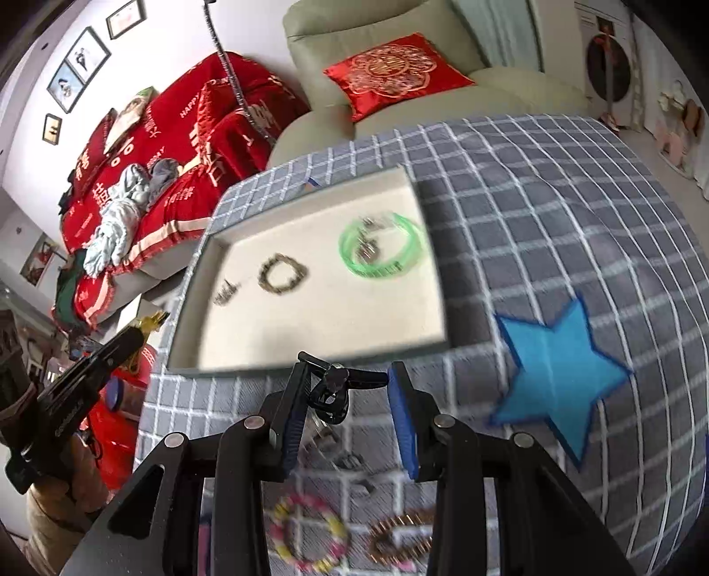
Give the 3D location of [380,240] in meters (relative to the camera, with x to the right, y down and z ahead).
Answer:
(0.033, -0.061, 0.264)

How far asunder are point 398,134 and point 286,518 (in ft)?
1.649

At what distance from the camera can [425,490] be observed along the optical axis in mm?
146

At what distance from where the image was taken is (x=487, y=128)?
0.306m

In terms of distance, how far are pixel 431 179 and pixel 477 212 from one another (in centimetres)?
8.0

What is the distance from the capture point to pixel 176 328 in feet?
0.918

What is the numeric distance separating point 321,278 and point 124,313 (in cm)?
172.1

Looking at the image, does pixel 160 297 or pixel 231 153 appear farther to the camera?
pixel 160 297

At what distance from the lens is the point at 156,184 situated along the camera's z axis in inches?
44.56

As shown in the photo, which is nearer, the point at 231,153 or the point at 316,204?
the point at 316,204

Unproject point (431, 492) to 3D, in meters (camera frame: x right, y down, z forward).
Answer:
(0.057, 0.127, 0.145)

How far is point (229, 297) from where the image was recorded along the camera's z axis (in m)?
0.313

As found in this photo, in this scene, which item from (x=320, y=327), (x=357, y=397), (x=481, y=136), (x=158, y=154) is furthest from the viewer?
(x=158, y=154)

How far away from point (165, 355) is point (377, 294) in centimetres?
30.6

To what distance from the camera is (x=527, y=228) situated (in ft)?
0.691

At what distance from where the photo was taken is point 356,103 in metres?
0.702

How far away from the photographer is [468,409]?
16.4cm
